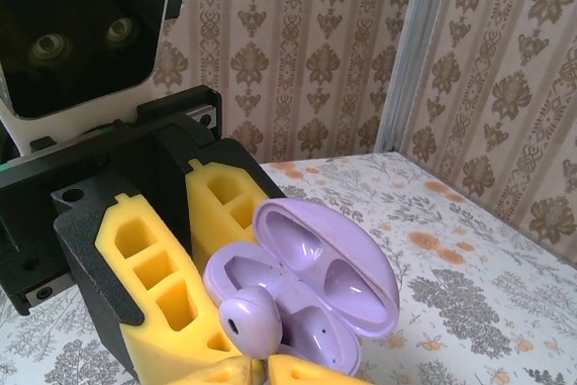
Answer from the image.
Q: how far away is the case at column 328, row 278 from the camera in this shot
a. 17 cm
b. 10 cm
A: b
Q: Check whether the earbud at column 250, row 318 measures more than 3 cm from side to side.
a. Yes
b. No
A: b
